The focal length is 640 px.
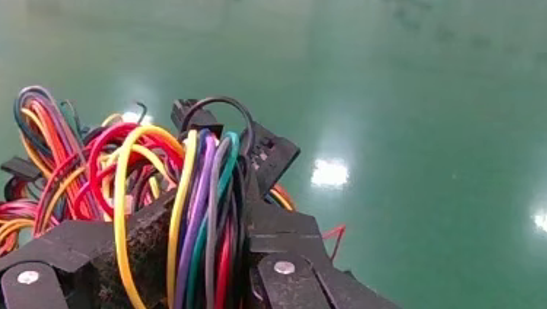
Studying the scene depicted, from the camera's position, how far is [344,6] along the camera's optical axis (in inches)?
146.94

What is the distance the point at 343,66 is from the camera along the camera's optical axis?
3092mm

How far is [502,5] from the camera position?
396.5 centimetres

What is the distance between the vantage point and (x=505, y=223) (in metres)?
2.201

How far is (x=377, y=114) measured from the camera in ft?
8.935

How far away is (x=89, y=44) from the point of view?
115.45 inches

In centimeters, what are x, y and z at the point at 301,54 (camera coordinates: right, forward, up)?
(12.1, 314.7, 48.1)

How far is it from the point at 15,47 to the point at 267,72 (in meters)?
1.163

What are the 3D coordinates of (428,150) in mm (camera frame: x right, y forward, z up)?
(572, 2529, 12)

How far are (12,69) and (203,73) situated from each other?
835 mm

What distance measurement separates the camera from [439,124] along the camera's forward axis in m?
2.712

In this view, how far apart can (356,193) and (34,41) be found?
167.9 centimetres

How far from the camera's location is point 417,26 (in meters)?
3.572

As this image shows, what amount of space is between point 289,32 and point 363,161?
117.7cm

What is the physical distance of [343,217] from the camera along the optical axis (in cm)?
212.2

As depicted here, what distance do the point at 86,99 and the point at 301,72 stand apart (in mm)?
1003

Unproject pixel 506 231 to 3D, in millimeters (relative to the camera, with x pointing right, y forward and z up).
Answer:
(738, 2171, -249)
